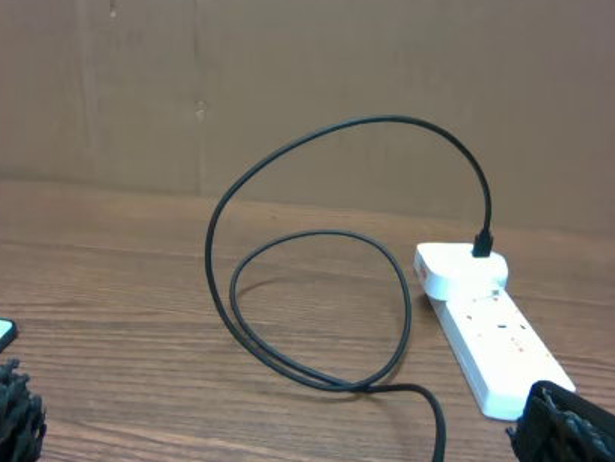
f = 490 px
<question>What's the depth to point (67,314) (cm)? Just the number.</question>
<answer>39.9</answer>
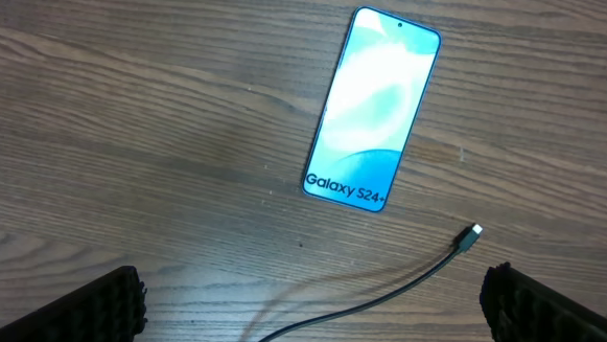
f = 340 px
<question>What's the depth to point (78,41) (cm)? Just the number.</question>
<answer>26.0</answer>
